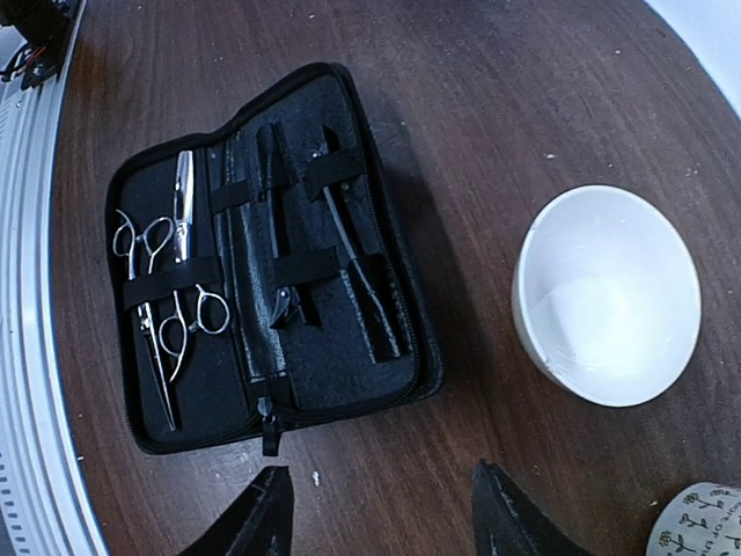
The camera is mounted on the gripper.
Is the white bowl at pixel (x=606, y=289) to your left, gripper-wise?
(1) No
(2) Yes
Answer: 1
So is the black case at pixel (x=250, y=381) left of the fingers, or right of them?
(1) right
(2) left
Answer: 2
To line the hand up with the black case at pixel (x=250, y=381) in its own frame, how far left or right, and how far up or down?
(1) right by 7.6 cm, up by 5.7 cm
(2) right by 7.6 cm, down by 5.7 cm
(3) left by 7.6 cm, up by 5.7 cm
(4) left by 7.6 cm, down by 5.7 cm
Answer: 4
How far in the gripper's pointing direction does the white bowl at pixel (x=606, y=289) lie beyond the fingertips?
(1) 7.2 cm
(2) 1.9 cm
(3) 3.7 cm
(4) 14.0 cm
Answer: 4
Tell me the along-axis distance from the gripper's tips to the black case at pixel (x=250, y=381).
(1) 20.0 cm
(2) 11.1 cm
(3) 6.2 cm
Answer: 2
